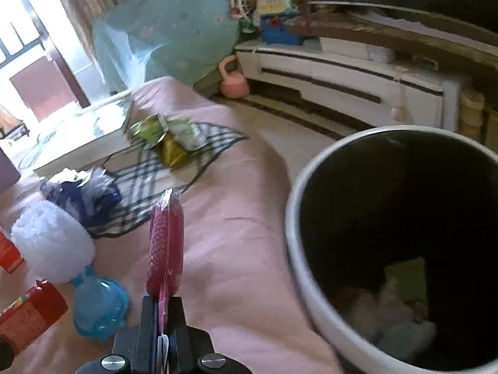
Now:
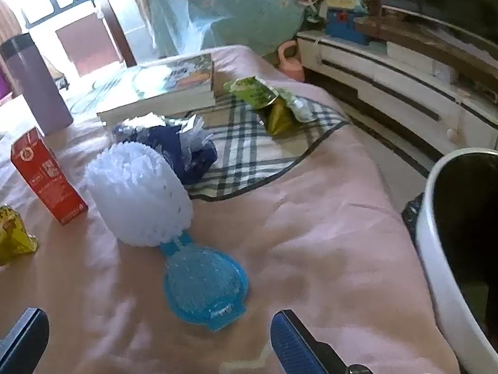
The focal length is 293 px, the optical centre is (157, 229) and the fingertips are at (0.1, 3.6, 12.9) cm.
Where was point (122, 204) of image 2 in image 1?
[35, 254]
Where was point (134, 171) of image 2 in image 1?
[38, 227]
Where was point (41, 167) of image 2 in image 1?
out of view
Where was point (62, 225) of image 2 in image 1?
[9, 274]
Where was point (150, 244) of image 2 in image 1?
[64, 280]
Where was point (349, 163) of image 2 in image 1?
[230, 180]
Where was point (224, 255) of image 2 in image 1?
[114, 281]
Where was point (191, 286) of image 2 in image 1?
[86, 309]
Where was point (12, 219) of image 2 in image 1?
out of view
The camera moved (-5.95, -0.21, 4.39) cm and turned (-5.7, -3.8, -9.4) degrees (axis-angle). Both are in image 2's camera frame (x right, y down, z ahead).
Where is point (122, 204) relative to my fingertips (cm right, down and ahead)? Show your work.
Same point in image 1: (35, 254)
Lens distortion: too large to triangulate
Depth ≈ 17.7 cm
Right of the camera = (x - centre x) · depth / focal length = (122 - 157) · 17.7 / 293 = -2.1 cm
Down from the camera = (y - centre y) · depth / focal length = (204 - 229) · 17.7 / 293 = -1.5 cm
From the fingertips = (right, down, depth) - fingertips = (-2.1, -1.5, 17.7) - (0.1, 3.6, 12.9) = (-2.2, -5.1, 4.8) cm
Would the fingertips close on that exact spot? no
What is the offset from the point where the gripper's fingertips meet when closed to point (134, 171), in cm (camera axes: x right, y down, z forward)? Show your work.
Same point in image 1: (38, 227)
Lens distortion: too large to triangulate
Depth ≈ 17.5 cm
Right of the camera = (x - centre x) · depth / focal length = (134 - 157) · 17.5 / 293 = -1.4 cm
Down from the camera = (y - centre y) · depth / focal length = (171 - 229) · 17.5 / 293 = -3.5 cm
From the fingertips = (right, down, depth) - fingertips = (-1.4, -3.5, 17.5) - (0.1, 3.6, 12.9) = (-1.5, -7.1, 4.6) cm
Would the fingertips close on that exact spot? no
